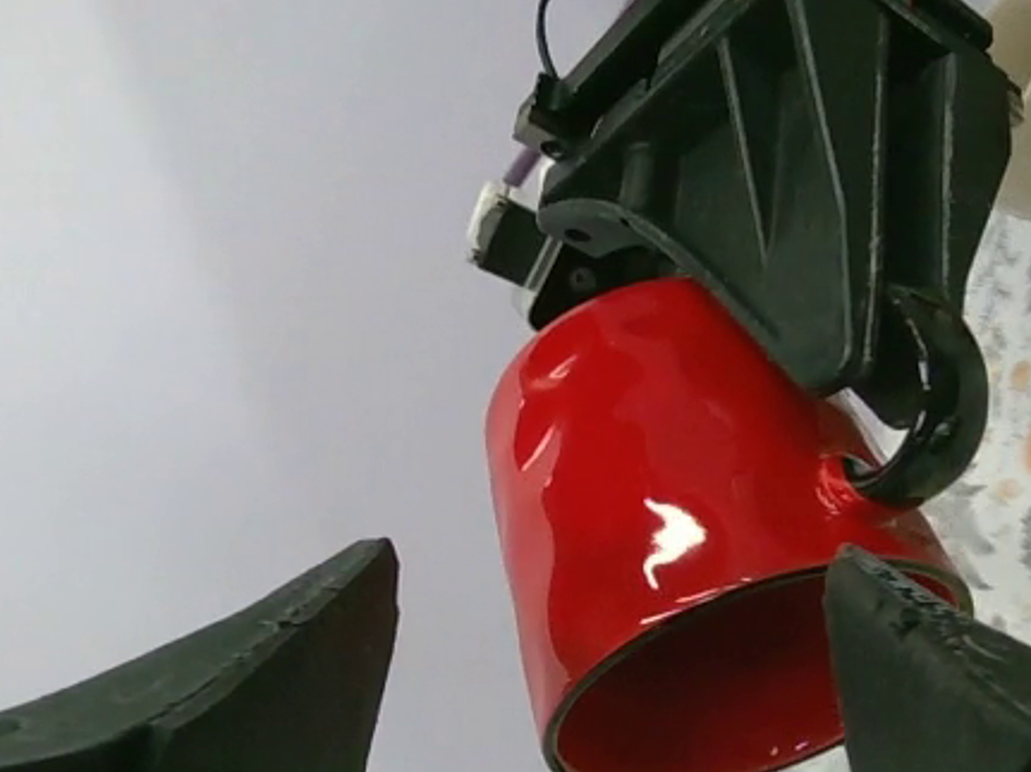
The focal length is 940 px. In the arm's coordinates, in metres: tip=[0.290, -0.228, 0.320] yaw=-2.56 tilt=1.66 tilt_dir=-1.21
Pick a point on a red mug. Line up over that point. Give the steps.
Red mug: pixel (675, 500)
Spot straight below the gripper: (694, 596)
Offset right in the picture ~ 0.003 m
Offset up in the picture ~ 0.019 m
Picture right, in the arm's axes = (cos(yaw), sin(yaw)) = (cos(-2.56), sin(-2.56)) = (-0.836, -0.549)
Picture up, in the arm's axes = (-sin(yaw), cos(yaw)) = (0.549, -0.836)
Move = offset right * picture right + offset up * picture up = 0.003 * (-0.836, -0.549) + 0.019 * (0.549, -0.836) = (0.008, -0.018) m
New position = tip + move = (0.290, -0.228) + (0.008, -0.018) = (0.298, -0.246) m
Length of the move = sqrt(0.008**2 + (-0.018)**2) = 0.01970 m
Lined up already (within 0.02 m)? 0.01970 < 0.02, so yes
